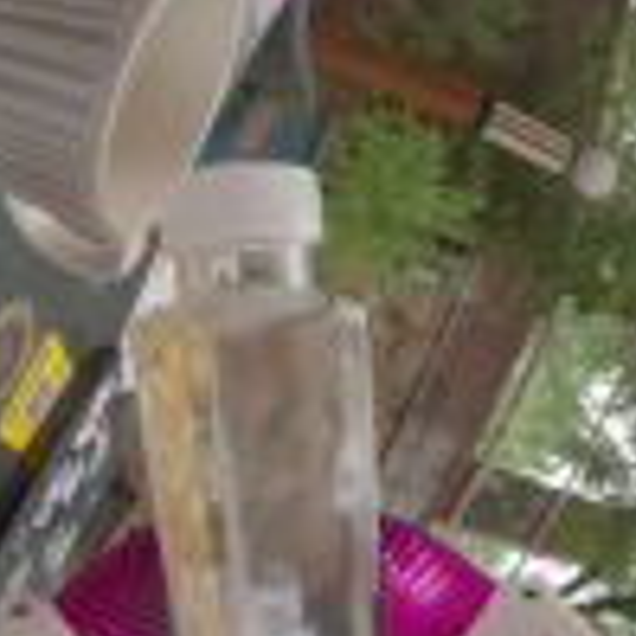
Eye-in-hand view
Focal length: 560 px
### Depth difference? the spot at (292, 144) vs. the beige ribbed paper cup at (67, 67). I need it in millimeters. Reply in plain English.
With the beige ribbed paper cup at (67, 67) set to zero depth, the spot at (292, 144) sits at 377 mm.

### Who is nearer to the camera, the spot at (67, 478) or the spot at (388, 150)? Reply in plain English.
Of the spot at (67, 478) and the spot at (388, 150), the one in front from the camera's view is the spot at (67, 478).

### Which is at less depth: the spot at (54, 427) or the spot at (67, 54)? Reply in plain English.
Of the spot at (67, 54) and the spot at (54, 427), the one nearer the lens is the spot at (67, 54).

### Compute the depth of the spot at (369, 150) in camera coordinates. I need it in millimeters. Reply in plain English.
In camera coordinates, the spot at (369, 150) has a depth of 504 mm.

